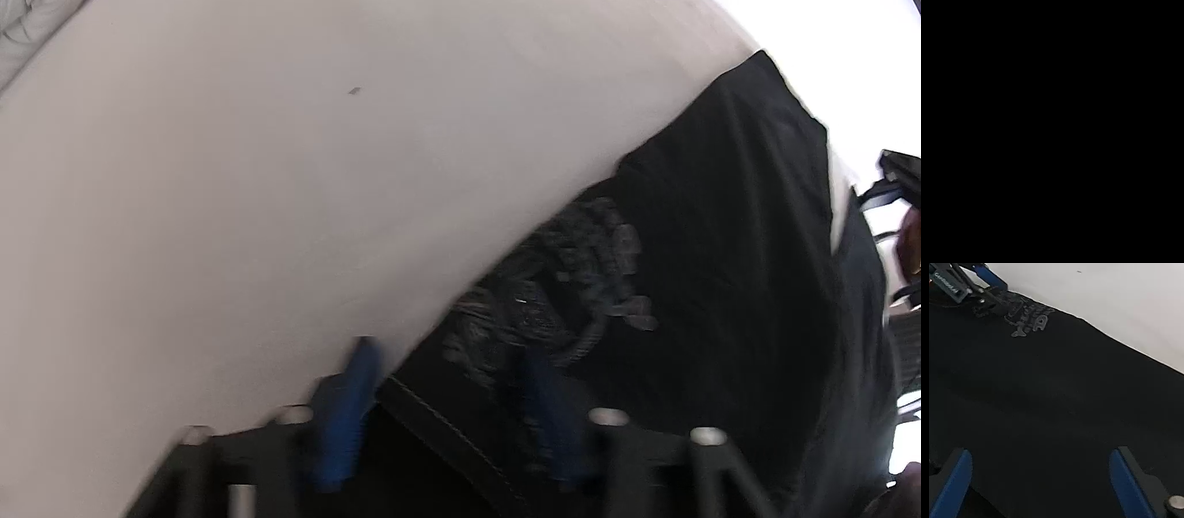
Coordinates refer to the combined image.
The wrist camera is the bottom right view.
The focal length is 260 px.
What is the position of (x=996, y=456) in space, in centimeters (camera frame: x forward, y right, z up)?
(19.1, -4.5, -5.0)

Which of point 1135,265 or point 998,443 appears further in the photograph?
point 1135,265

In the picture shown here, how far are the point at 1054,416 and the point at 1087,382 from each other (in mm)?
46

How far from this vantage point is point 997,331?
0.275m

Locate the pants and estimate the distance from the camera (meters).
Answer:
(1039, 394), 0.227 meters

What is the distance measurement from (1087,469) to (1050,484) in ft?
0.093

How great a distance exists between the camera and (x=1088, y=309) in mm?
326

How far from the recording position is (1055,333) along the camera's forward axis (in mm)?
269

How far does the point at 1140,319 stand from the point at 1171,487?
0.216 metres

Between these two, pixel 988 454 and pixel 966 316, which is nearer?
pixel 988 454

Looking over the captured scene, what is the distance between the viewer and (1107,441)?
19.6cm

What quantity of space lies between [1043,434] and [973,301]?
203 mm

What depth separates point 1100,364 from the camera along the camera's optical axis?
24.6 centimetres

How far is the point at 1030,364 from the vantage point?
0.810 feet

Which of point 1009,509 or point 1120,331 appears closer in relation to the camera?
point 1009,509

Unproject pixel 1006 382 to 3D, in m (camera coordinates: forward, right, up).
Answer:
(0.236, -0.045, 0.007)

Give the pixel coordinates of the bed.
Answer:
[1166,267]

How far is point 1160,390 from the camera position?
8.85 inches

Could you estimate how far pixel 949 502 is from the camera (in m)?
0.084
